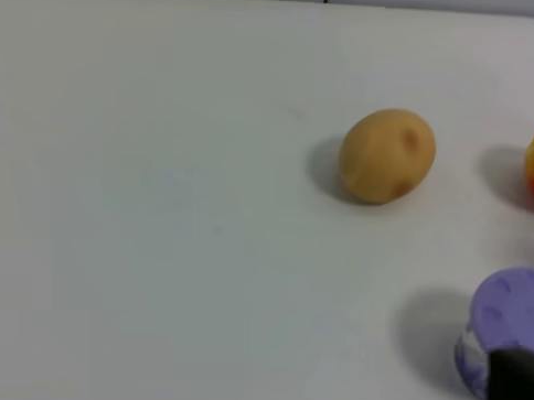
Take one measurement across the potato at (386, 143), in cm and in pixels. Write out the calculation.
Actual span ≈ 6.4 cm
Opposite edges: (386, 109), (386, 203)
Span in the image = 203 - 109 = 94 px
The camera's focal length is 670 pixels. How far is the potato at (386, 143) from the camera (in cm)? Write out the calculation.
Depth = focal length × actual span / span in the image = 670 × 6.4 / 94 = 45.6 cm
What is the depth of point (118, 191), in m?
0.474
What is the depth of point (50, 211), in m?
0.457
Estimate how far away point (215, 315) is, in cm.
40.9
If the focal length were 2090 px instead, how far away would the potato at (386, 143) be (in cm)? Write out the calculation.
Depth = focal length × actual span / span in the image = 2090 × 6.4 / 94 = 142.3 cm
